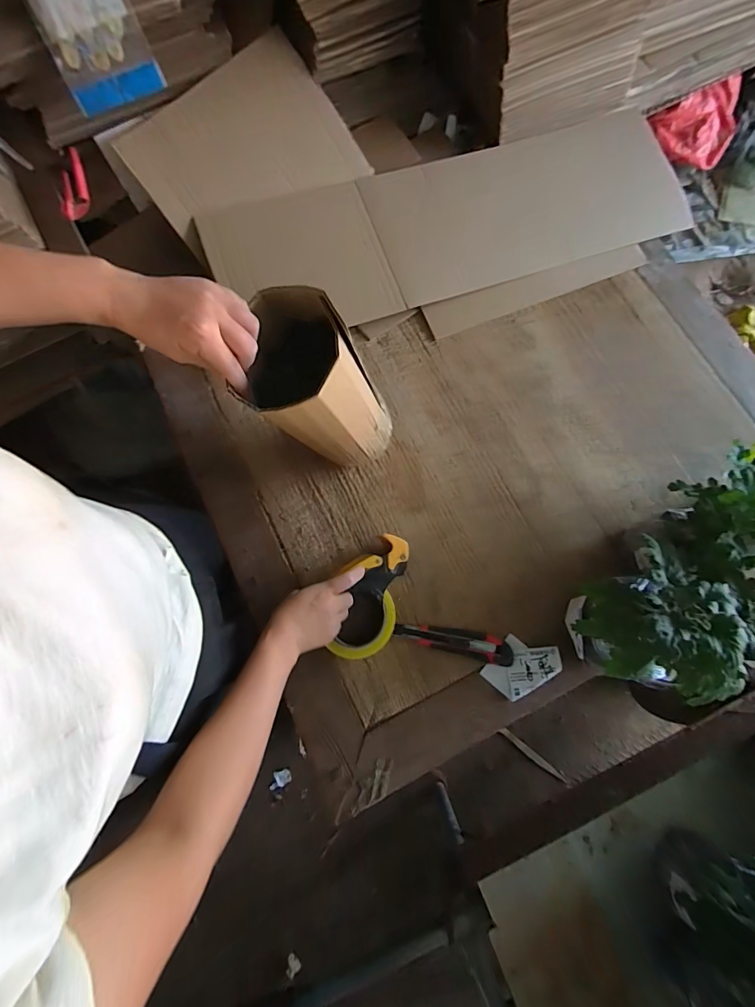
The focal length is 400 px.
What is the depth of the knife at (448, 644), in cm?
60.6
